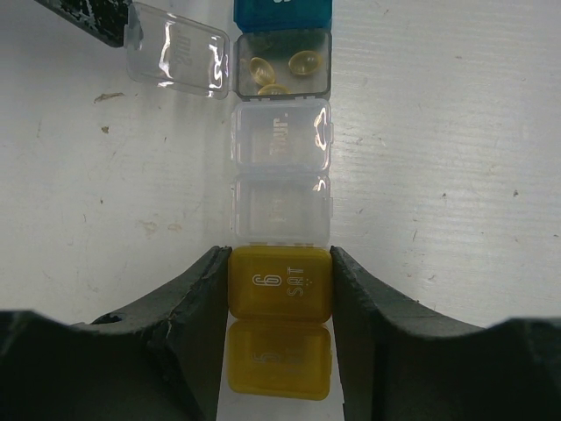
how far away is the point at (330,227) from the containers near (280,180)
[1] 34 mm
[2] 18 mm
[3] 65 mm
[4] 9 mm
=> [1]
Tell me the distance between the camera and the containers near (280,180).
[1] 95 mm
[2] 192 mm
[3] 273 mm
[4] 135 mm
=> [4]
How far is the point at (58,303) located from the point at (28,331)?
[1] 80 mm
[2] 161 mm
[3] 322 mm
[4] 40 mm
=> [2]
